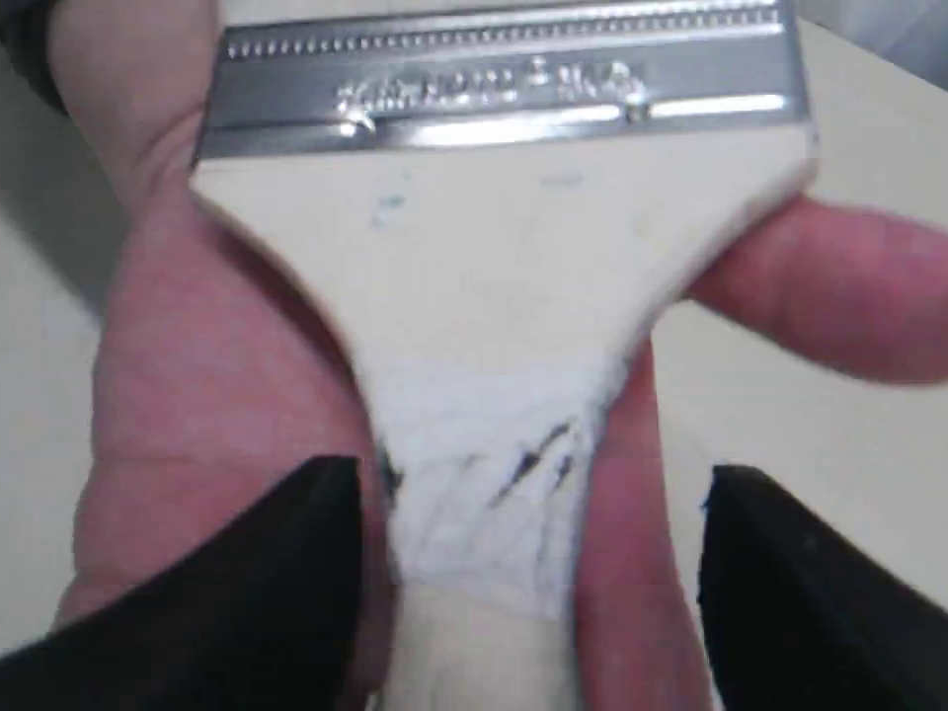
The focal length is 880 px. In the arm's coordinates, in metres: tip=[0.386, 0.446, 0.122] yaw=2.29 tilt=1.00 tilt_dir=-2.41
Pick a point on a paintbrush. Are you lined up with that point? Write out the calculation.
Paintbrush: at (494, 246)
Going straight down, the gripper lands at: (532, 527)
Gap right in the picture ~ -0.005 m
Gap up in the picture ~ 0.029 m
Picture right, in the arm's axes = (cos(yaw), sin(yaw)) = (cos(2.29), sin(2.29)) = (-0.659, 0.752)
Picture up, in the arm's axes = (-sin(yaw), cos(yaw)) = (-0.752, -0.659)
Move = gap right * picture right + gap up * picture up = -0.005 * (-0.659, 0.752) + 0.029 * (-0.752, -0.659) = (-0.019, -0.023) m
Target = tip + move = (0.386, 0.446) + (-0.019, -0.023) = (0.367, 0.423) m
Distance to move = sqrt((-0.019)**2 + (-0.023)**2) = 0.030 m
Lined up (within 0.02 m)? 0.030 >= 0.02, so no
